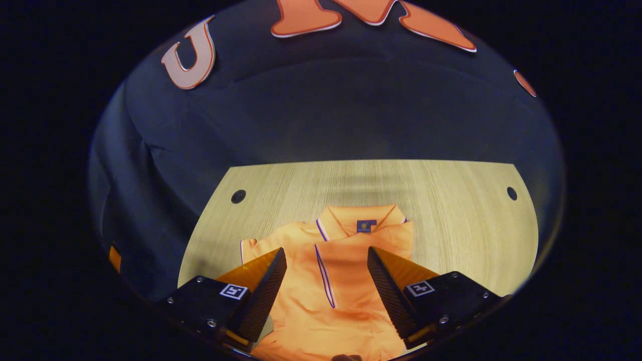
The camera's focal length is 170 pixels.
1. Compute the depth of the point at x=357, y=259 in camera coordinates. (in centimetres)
roughly 25.5 centimetres
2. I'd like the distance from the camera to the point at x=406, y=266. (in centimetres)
roughly 9.4 centimetres
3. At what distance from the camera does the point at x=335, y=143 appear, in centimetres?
roughly 39.5 centimetres
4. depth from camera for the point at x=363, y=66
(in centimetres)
roughly 19.6 centimetres
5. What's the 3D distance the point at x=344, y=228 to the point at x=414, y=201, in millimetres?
roughly 179 millimetres
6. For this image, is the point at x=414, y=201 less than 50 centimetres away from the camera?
yes
